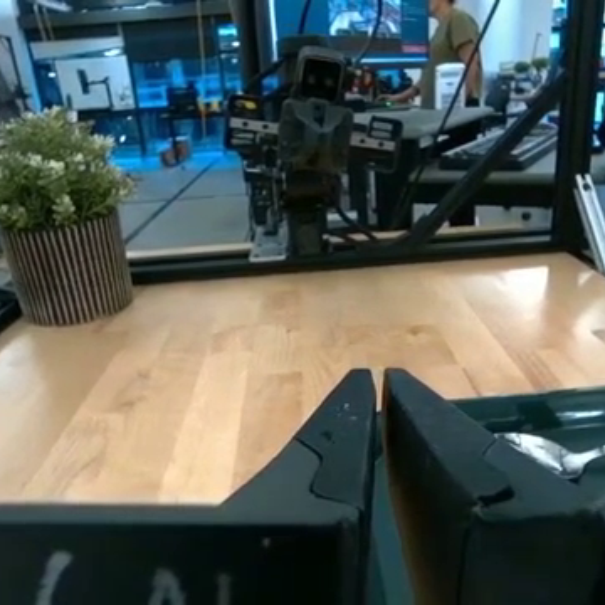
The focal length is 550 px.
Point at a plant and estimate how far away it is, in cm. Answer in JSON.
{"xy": [42, 184], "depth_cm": 55.4}
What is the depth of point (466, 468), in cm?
6.6
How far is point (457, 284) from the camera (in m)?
0.664
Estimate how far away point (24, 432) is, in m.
0.427
